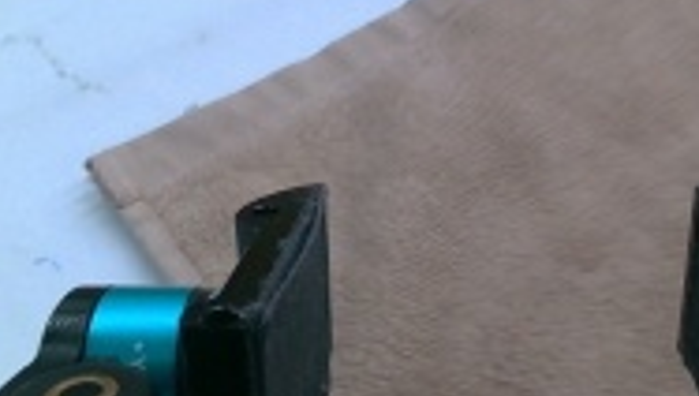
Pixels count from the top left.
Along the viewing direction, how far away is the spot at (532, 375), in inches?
That's 7.2 inches.
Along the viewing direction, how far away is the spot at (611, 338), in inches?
That's 7.4 inches.
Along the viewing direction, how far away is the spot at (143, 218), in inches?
That's 8.5 inches.
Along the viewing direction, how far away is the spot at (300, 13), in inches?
That's 10.6 inches.
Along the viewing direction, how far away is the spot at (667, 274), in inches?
That's 7.9 inches.
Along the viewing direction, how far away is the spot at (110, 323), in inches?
That's 3.3 inches.
